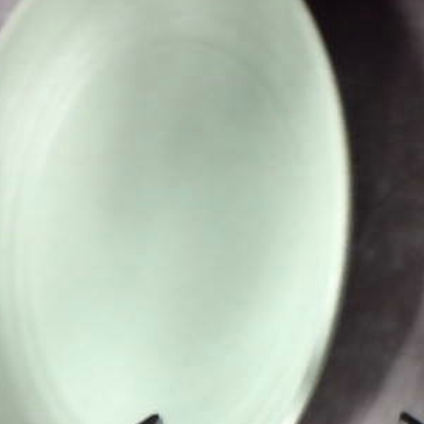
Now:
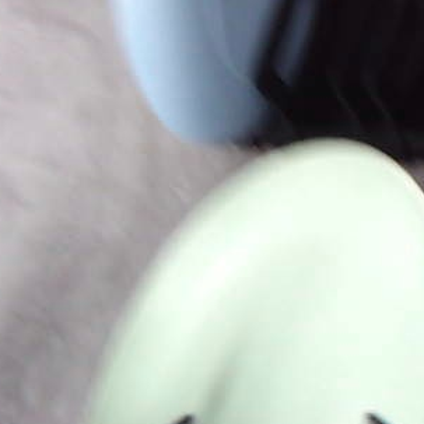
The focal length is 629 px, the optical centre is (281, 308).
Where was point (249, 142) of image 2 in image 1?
out of view
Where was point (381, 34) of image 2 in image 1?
out of view
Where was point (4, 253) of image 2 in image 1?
out of view
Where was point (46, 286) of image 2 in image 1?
out of view
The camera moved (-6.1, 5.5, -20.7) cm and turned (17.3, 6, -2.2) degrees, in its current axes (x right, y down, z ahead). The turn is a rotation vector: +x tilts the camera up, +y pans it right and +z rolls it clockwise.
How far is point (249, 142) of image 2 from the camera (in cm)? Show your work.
Match in image 1: out of view, so can't triangulate
Depth by eye ≈ 43.4 cm
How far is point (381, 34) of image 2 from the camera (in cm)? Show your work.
Match in image 1: out of view, so can't triangulate
Depth by eye ≈ 33.9 cm
